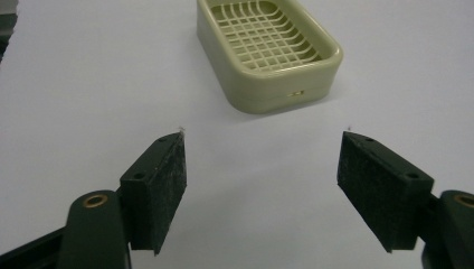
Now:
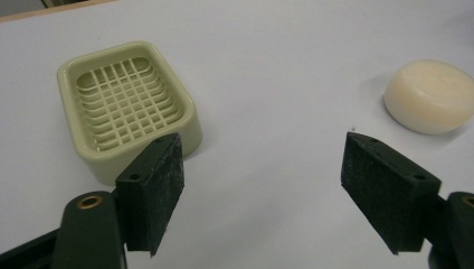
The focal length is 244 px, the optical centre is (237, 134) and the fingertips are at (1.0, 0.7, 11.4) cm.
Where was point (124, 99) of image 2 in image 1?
[256, 35]
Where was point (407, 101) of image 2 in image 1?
out of view
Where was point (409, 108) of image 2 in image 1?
out of view
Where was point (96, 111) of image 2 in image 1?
[232, 41]
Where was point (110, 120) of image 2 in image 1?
[246, 51]
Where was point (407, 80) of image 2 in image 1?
out of view
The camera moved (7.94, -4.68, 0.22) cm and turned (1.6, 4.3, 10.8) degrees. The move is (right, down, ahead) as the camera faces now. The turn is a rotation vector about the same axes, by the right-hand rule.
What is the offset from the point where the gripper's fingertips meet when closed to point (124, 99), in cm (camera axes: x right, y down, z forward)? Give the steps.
In image 1: (256, 35)
Lens distortion: small
Without the rotation = (256, 35) rotated by (-1.6, -4.3, -10.8) degrees = (220, 43)
Disparity in x = 220 - 124 = 96 px
Pixels from centre = 220 - 237 = -17 px
Depth = (focal length * move right - pixels from centre * move ahead) / disparity = (244 * 7.94 - (-17) * 0.22) / 96 = (1937.36 - (-3.74)) / 96 = 1941.1 / 96 = 20.2 cm
Right of the camera = (x - centre x) * depth / focal length = (124 - 237) * 20.2 / 244 = -9.4 cm
Down from the camera = (y - centre y) * depth / focal length = (99 - 134) * 20.2 / 244 = -2.9 cm
From the fingertips = (right, down, depth) - fingertips = (-9.4, -2.9, 20.2) - (1.0, 0.7, 11.4) = (-10.4, -3.6, 8.8) cm
Is that point where the fingertips would close? no
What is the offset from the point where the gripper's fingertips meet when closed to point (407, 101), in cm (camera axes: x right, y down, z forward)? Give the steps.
In image 1: out of view, so can't triangulate
Depth: about 19.7 cm
Right of the camera: about 13.9 cm
Down from the camera: about -2.7 cm
From the fingertips = (right, down, depth) - fingertips = (13.9, -2.7, 19.7) - (1.0, 0.7, 11.4) = (12.9, -3.4, 8.3) cm
Is that point where the fingertips would close? no
